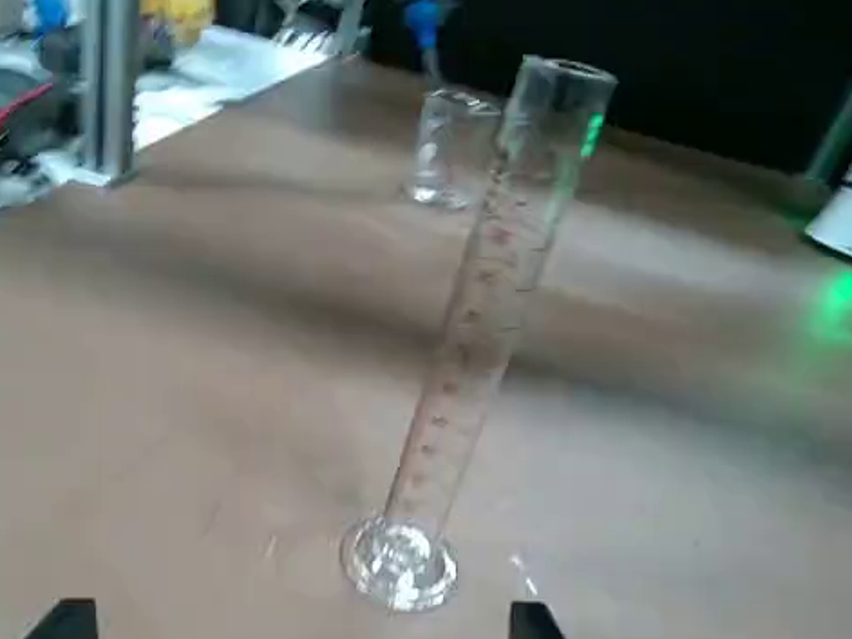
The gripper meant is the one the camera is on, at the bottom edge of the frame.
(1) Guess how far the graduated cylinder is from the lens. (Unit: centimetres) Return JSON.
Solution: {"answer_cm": 27.6}
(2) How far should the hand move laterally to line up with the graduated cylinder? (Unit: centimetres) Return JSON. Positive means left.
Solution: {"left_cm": -5.7}
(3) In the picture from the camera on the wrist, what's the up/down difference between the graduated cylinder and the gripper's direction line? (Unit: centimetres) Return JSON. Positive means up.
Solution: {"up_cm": 4.9}
